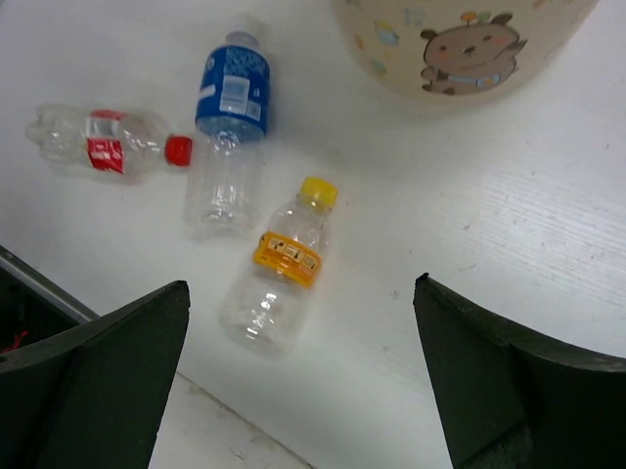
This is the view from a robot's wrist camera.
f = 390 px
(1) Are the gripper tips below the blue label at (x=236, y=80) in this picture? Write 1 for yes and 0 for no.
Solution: 1.
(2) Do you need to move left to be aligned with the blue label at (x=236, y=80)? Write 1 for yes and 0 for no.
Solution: 1
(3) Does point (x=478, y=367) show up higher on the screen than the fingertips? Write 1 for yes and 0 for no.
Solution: 0.
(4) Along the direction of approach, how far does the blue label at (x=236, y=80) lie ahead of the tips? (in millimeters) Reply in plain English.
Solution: To be level with the blue label at (x=236, y=80), the gripper must still advance 234 mm.
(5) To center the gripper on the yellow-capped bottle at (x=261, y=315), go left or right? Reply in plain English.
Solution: Relative to my fingers, the yellow-capped bottle at (x=261, y=315) is on my left.
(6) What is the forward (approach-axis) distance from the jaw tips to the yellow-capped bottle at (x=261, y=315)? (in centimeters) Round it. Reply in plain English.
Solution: Looking down the gripper's axis, the fingertips are behind the yellow-capped bottle at (x=261, y=315) by 9 cm.
